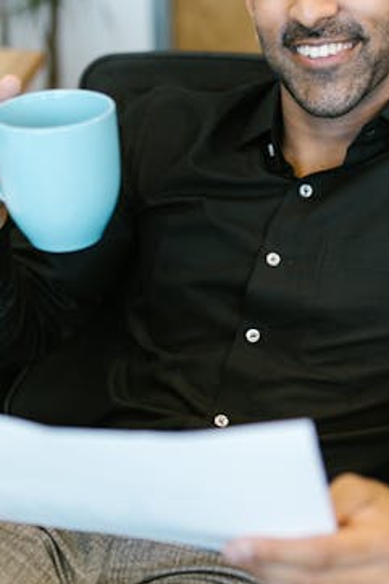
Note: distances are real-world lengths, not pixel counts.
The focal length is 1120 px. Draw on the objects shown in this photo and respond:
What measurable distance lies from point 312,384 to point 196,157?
33 centimetres

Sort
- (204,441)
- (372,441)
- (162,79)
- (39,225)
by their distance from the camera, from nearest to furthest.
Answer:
1. (204,441)
2. (39,225)
3. (372,441)
4. (162,79)

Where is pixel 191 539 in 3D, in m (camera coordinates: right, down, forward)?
(0.00, 0.19, 0.85)

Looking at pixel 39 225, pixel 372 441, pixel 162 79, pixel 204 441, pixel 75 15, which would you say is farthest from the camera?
pixel 75 15

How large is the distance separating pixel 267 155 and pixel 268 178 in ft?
0.16

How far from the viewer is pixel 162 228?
1.37 meters

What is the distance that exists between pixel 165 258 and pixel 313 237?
20cm

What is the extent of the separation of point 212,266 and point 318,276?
0.14 metres

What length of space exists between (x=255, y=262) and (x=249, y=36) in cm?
201

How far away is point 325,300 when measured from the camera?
1228 mm

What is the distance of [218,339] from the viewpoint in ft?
4.26

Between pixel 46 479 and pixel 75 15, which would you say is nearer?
pixel 46 479

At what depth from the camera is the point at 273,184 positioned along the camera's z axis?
1314 mm

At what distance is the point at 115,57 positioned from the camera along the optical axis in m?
1.52

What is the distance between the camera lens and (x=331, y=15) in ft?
4.09

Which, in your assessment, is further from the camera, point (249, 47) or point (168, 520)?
point (249, 47)

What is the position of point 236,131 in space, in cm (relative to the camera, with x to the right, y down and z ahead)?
(5, -20, 141)

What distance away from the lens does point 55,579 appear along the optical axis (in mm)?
1118

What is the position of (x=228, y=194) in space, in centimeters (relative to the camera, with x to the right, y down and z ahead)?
(4, -12, 134)

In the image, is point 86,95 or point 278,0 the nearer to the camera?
point 86,95

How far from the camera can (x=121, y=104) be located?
1484 mm

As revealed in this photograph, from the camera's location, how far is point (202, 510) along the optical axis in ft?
2.56

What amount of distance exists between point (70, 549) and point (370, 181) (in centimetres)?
51
